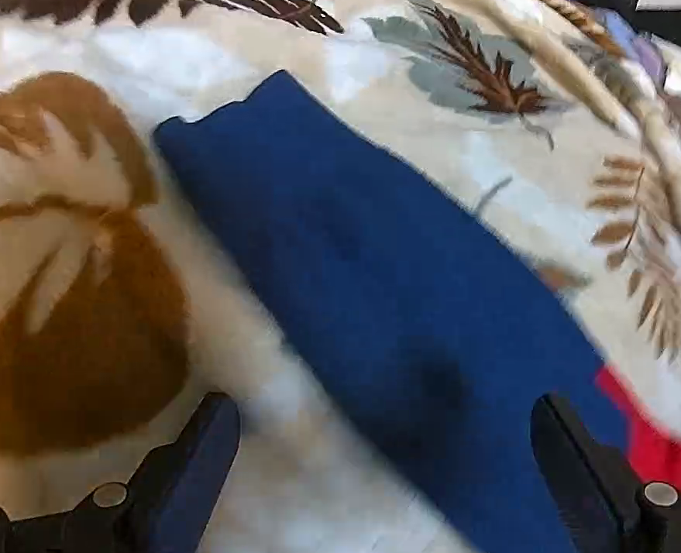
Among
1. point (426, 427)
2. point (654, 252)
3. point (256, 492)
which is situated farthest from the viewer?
point (654, 252)

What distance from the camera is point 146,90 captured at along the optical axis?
0.152 meters

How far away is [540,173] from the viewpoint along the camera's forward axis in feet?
0.795

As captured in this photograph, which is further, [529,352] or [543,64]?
[543,64]

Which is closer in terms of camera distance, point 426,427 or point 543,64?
point 426,427

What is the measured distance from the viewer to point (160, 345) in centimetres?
12.0

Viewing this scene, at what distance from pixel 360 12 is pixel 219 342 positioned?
0.198 meters

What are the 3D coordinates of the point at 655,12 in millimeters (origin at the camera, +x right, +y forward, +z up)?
(356, 401, 309)

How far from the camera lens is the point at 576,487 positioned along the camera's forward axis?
0.262ft

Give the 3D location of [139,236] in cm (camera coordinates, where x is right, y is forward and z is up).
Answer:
(-5.8, 12.8, 1.1)

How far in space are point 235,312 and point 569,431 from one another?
94 millimetres

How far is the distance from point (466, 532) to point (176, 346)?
0.353ft

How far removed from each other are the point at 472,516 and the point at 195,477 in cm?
9.9

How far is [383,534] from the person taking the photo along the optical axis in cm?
12.7

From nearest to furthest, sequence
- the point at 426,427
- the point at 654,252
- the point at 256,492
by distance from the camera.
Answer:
the point at 256,492 → the point at 426,427 → the point at 654,252

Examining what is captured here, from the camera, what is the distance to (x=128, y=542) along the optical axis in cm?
6.5

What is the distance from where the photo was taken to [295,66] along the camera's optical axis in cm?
19.3

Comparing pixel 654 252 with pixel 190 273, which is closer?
pixel 190 273

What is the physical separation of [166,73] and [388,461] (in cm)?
15.5

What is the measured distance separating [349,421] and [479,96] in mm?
199

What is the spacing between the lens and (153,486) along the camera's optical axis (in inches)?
2.99

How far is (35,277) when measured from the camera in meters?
0.109

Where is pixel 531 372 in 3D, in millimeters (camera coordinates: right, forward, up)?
(74, 173, -37)
